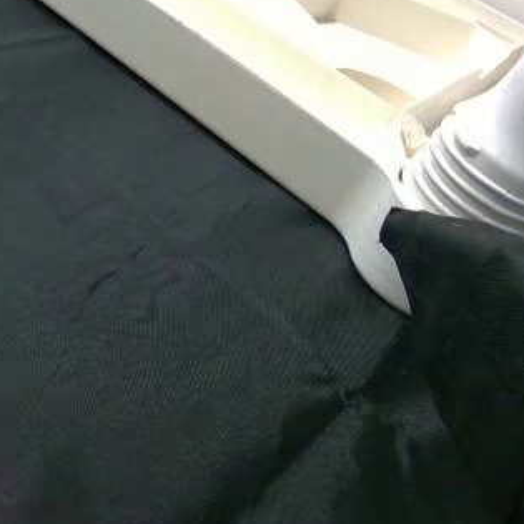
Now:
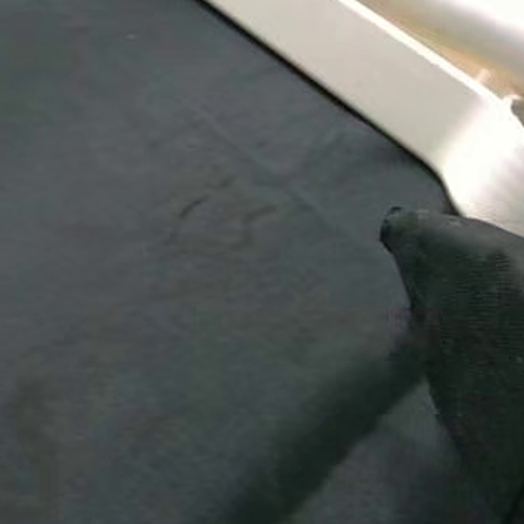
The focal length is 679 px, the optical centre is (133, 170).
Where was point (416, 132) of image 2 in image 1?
[319, 194]
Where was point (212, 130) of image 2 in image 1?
[125, 201]
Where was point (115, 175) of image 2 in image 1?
[27, 254]
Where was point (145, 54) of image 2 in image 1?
[65, 125]
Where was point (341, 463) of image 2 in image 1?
out of view
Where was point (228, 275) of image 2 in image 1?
[131, 350]
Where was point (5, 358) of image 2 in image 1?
out of view
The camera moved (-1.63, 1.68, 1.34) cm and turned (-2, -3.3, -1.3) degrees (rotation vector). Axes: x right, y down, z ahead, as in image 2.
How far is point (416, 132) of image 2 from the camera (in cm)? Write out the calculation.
Match in image 1: (319, 194)
Lens distortion: small
Without the rotation = (319, 194) rotated by (2, 3.3, 1.3) degrees = (361, 175)
Shift in x = 361 - 416 = -55 px
Pixels from centre = 361 - 133 = 228 px
Depth = (focal length * move right - pixels from centre * move ahead) / shift = (679 * (-1.63) - 228 * 1.34) / (-55) = (-1106.77 - 305.52) / (-55) = -1412.29 / (-55) = 25.7 cm
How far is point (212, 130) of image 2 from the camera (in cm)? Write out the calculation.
Match in image 1: (125, 201)
Lens distortion: small
Without the rotation = (125, 201) rotated by (2, 3.3, 1.3) degrees = (164, 178)
Shift in x = 164 - 212 = -48 px
Pixels from centre = 164 - 133 = 31 px
Depth = (focal length * move right - pixels from centre * move ahead) / shift = (679 * (-1.63) - 31 * 1.34) / (-48) = (-1106.77 - 41.54) / (-48) = -1148.31 / (-48) = 23.9 cm
